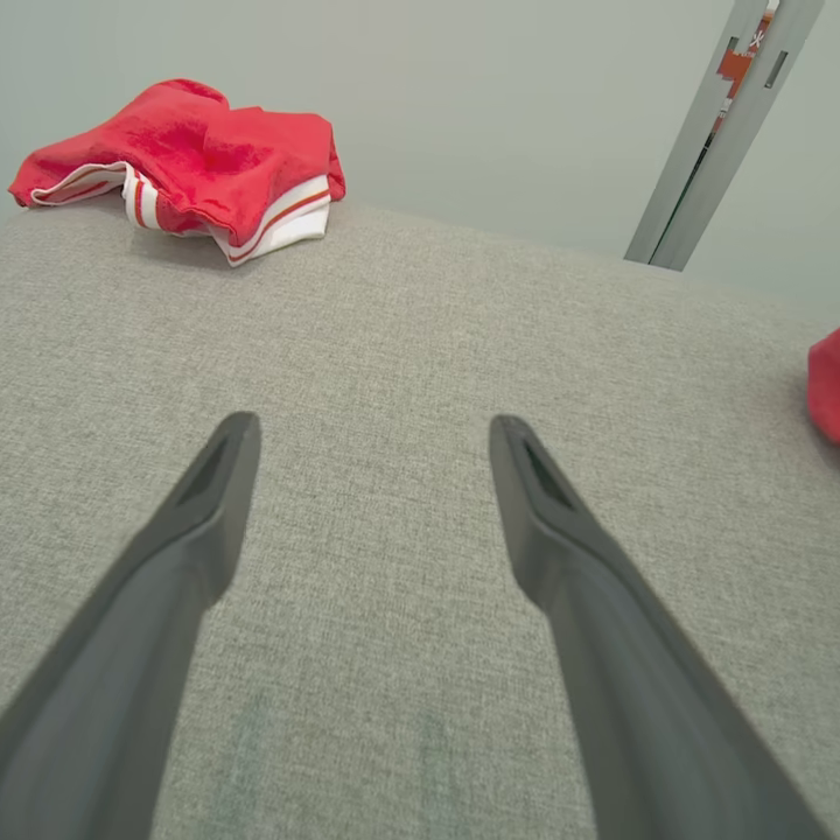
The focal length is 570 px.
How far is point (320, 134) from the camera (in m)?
0.399
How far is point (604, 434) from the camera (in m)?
0.244
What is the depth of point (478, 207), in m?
0.705
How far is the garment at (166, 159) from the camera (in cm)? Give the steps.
Actual size ~ 17.1 cm
Edge pixels: (80, 135), (328, 204)
Apparent size = sqrt((328 - 80)**2 + (204 - 135)**2) = 257 px
Distance = focal length * actual size / apparent size = 570 * 17.1 / 257 = 37.9 cm
